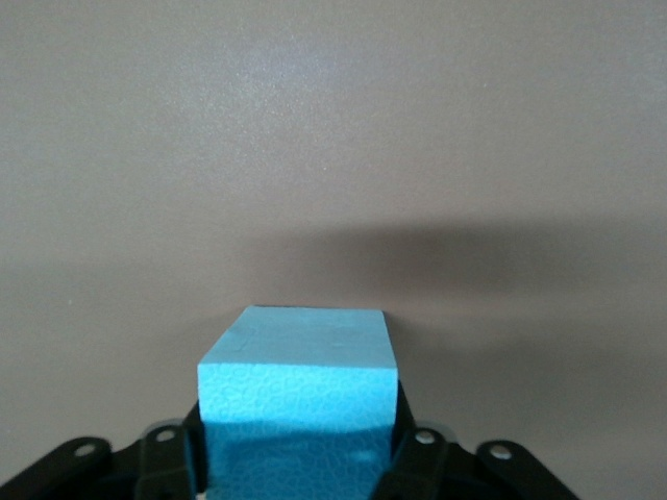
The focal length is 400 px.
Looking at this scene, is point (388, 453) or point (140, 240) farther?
point (140, 240)

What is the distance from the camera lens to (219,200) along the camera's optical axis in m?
0.173

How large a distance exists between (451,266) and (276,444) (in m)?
0.098

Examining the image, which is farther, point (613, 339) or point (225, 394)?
point (613, 339)

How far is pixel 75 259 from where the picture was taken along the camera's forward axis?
0.600ft

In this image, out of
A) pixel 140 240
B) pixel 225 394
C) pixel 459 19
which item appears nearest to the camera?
pixel 225 394

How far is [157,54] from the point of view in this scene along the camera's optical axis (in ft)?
0.537

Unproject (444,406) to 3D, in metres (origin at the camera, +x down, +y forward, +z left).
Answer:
(0.070, 0.181, -0.049)

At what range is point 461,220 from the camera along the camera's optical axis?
166 mm

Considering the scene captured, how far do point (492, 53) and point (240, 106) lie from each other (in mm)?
101

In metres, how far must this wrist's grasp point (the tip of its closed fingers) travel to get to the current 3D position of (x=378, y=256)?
0.065

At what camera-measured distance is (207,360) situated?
4.69 inches

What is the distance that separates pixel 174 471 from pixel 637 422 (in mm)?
190

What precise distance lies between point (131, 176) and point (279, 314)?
88 mm

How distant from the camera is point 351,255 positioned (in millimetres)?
172

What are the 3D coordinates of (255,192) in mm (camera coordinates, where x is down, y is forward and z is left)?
(-25, 171, 34)

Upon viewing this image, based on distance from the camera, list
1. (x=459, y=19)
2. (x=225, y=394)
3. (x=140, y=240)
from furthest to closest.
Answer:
(x=140, y=240), (x=459, y=19), (x=225, y=394)

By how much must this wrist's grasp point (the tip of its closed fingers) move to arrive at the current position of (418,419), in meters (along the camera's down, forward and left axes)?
(0.017, 0.019, -0.048)

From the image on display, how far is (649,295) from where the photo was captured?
0.165 metres

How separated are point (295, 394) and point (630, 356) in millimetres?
147

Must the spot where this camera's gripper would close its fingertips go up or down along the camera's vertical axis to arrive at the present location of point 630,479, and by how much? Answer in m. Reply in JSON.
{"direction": "down", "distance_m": 0.043}

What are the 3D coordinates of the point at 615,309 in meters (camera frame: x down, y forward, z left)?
(0.024, 0.167, -0.117)

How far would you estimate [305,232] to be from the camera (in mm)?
172

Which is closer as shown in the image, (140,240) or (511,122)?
(511,122)

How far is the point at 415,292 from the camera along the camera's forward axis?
173 mm

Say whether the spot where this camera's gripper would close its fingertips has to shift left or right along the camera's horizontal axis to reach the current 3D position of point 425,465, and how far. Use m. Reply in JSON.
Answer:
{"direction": "right", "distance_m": 0.033}

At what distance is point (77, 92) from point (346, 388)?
164mm
